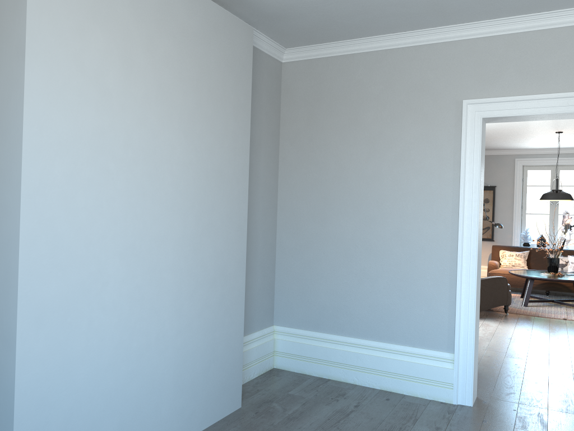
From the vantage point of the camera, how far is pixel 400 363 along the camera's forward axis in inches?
149

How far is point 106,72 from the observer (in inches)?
90.9

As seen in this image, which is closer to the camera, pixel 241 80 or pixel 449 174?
pixel 241 80

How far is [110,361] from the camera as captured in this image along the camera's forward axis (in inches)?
93.7

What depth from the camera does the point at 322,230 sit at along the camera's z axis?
13.6 ft

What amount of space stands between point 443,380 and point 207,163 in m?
2.31

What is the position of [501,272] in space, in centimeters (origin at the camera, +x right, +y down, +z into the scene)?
(386, 108, 894)

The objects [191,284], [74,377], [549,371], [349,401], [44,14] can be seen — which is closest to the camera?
[44,14]

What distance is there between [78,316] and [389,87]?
2813mm

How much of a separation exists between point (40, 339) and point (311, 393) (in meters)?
2.22

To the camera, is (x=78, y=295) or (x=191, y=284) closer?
(x=78, y=295)

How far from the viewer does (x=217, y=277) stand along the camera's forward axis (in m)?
3.13

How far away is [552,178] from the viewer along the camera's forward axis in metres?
9.76

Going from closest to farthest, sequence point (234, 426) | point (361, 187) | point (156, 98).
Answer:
point (156, 98), point (234, 426), point (361, 187)

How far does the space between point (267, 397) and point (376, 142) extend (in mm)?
2101

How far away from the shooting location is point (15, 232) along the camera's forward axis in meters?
1.97

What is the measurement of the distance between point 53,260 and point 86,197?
312 mm

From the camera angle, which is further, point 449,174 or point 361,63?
point 361,63

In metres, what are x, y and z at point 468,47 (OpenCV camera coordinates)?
(1.32, -1.20, 3.62)

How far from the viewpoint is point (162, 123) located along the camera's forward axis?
265 cm

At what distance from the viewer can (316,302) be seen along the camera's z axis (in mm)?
4163

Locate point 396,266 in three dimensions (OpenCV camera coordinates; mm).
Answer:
(848, 418, 3849)

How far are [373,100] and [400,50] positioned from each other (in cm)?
43
